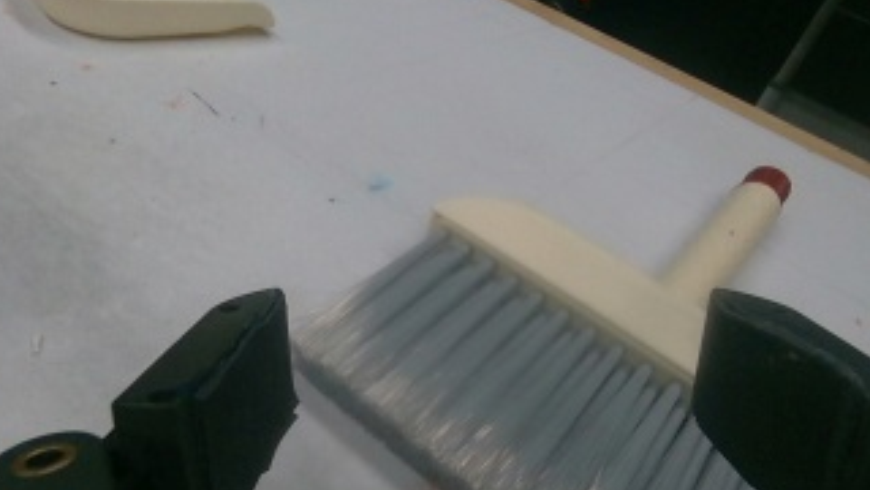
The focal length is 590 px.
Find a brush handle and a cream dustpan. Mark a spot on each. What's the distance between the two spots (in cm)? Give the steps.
Brush handle: pixel (721, 246), depth ≈ 23.5 cm
Cream dustpan: pixel (145, 20), depth ≈ 27.5 cm
Difference across the image ≈ 27.4 cm
Depth difference = 27.5 - 23.5 = 4.0 cm
Straight-line distance = sqrt(difference across the image^2 + depth difference^2) = sqrt(27.4^2 + 4.0^2) = 27.7 cm
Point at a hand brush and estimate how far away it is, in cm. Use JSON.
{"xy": [507, 352], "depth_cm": 17.5}
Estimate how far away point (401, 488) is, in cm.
14.8
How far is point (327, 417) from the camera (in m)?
0.157
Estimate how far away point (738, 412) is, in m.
0.089
